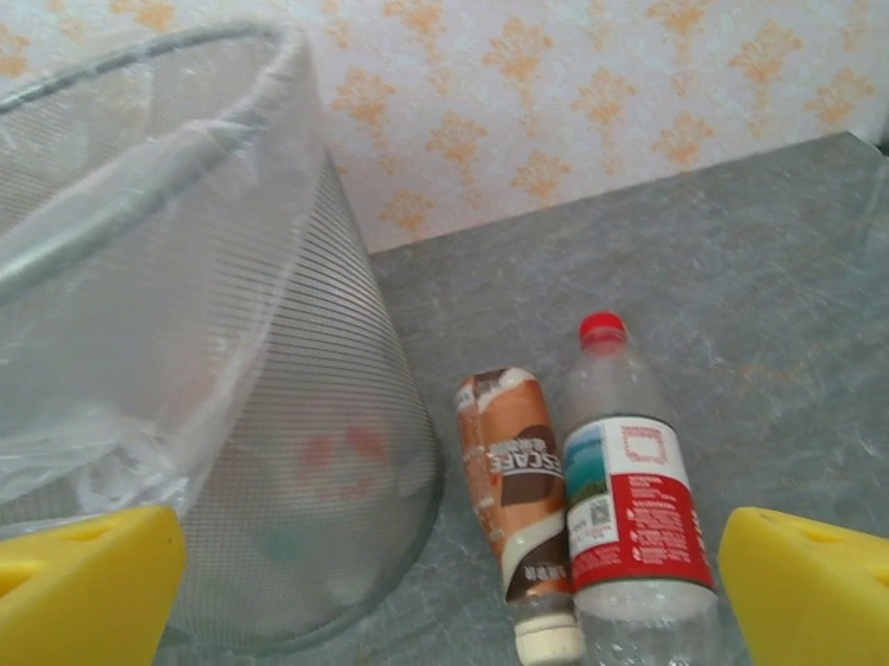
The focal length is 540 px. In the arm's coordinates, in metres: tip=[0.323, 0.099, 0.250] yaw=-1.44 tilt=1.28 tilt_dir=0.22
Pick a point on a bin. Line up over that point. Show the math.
Bin: pixel (209, 278)
Going straight down, the gripper lands: below the picture
Gap right in the picture ≈ -0.071 m
Gap up in the picture ≈ 0.083 m
Picture right, in the arm's axes = (cos(yaw), sin(yaw)) = (cos(-1.44), sin(-1.44)) = (0.130, -0.991)
Picture up, in the arm's axes = (-sin(yaw), cos(yaw)) = (0.991, 0.130)
Move = gap right × picture right + gap up × picture up = -0.071 × (0.130, -0.991) + 0.083 × (0.991, 0.130) = (0.073, 0.081) m
New position = tip + move = (0.323, 0.099) + (0.073, 0.081) = (0.396, 0.180) m
Distance to move = √(0.073² + 0.081²) = 0.109 m
Lined up to begin with (within 0.02 m)? 0.109 ≥ 0.02, so no
